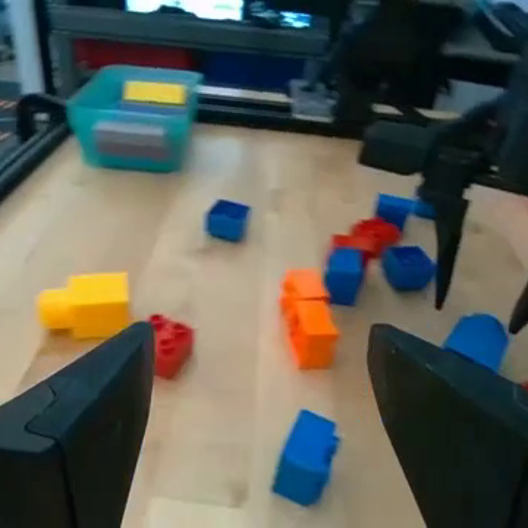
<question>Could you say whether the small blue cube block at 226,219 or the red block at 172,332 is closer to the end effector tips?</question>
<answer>the red block</answer>
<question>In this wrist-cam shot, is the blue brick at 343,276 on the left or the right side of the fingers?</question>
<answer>right</answer>
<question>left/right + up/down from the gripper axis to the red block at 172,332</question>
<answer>left by 0.04 m and down by 0.08 m</answer>
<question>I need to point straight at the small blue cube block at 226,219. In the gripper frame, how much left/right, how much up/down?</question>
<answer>left by 0.01 m and down by 0.05 m</answer>
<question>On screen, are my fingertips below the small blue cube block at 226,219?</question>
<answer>yes</answer>
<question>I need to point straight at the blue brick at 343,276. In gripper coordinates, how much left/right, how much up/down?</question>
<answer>right by 0.08 m and down by 0.07 m</answer>
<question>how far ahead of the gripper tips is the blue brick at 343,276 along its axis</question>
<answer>0.23 m</answer>
